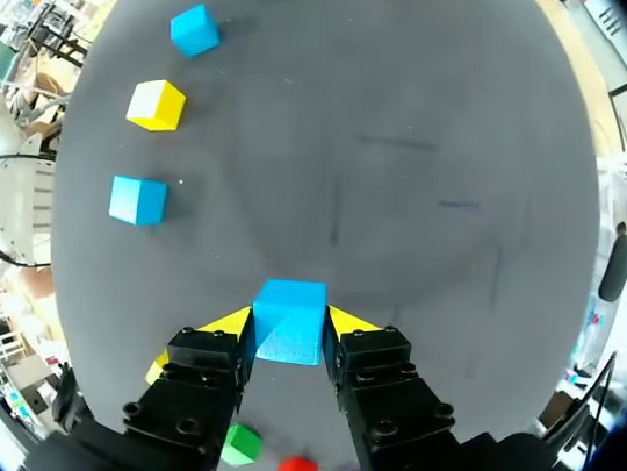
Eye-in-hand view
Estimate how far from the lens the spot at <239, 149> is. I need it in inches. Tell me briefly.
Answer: Looking through the camera, the spot at <239, 149> is about 6.0 inches away.
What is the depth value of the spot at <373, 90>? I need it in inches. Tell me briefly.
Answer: The spot at <373, 90> has a depth from the camera of 5.7 inches.
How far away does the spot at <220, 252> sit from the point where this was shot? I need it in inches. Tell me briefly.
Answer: Relative to the camera, the spot at <220, 252> sits at a depth of 6.2 inches.
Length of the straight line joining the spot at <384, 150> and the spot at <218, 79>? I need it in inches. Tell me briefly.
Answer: A string stretched from the spot at <384, 150> to the spot at <218, 79> would measure 5.2 inches.
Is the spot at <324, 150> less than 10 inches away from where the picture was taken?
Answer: Yes
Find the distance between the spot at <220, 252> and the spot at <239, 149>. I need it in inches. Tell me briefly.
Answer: Going straight from the spot at <220, 252> to the spot at <239, 149> covers 2.8 inches.
